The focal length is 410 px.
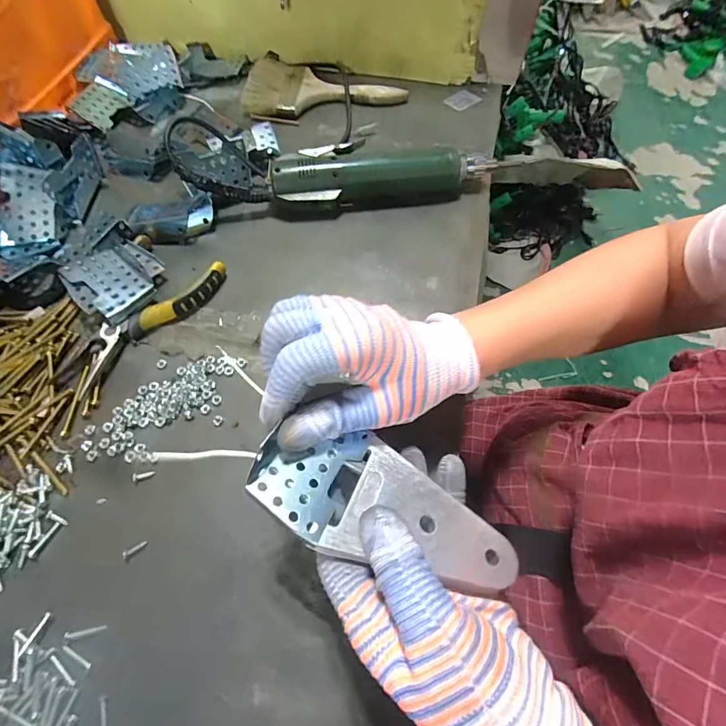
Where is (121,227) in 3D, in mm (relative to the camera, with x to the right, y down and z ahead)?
(-224, -126, 382)

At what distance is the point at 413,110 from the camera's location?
493 millimetres

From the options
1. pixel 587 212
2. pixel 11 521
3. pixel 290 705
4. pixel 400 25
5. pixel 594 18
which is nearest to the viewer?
pixel 290 705

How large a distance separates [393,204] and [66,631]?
16.33 inches

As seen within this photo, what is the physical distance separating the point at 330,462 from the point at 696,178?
2.080 metres

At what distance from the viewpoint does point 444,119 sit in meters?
0.491

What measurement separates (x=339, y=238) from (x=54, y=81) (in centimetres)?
38.1

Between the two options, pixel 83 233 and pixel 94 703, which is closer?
pixel 94 703

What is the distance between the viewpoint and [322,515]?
205mm

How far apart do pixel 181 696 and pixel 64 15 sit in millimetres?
659

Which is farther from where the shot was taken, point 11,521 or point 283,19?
point 283,19

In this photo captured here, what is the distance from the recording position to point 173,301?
34.2 centimetres

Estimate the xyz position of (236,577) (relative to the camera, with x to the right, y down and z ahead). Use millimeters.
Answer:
(-78, 133, 255)

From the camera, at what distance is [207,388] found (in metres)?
0.315

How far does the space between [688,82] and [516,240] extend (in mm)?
1359

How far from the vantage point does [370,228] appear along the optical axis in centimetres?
39.8

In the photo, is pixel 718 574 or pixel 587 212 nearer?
pixel 718 574

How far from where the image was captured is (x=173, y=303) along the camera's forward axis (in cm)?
34.2

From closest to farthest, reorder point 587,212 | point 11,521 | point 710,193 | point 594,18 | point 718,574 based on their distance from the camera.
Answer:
point 718,574 → point 11,521 → point 587,212 → point 710,193 → point 594,18

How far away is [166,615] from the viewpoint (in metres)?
0.247

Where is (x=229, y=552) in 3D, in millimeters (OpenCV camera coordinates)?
(-85, 120, 261)

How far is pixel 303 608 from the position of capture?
0.248 metres

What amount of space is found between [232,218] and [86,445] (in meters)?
0.241
